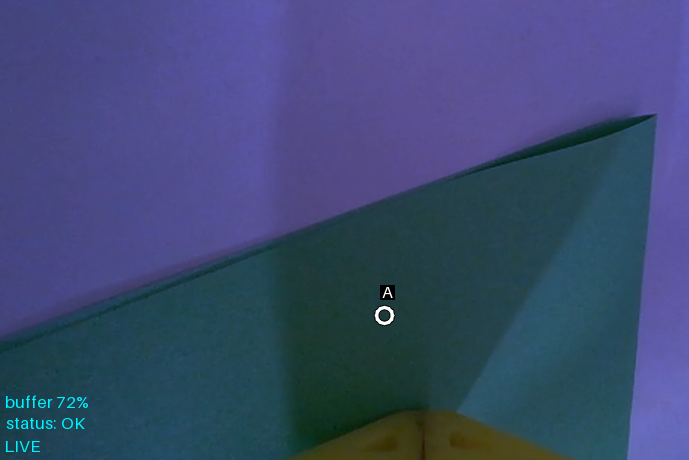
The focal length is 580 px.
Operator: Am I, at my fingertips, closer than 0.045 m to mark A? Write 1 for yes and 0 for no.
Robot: 1
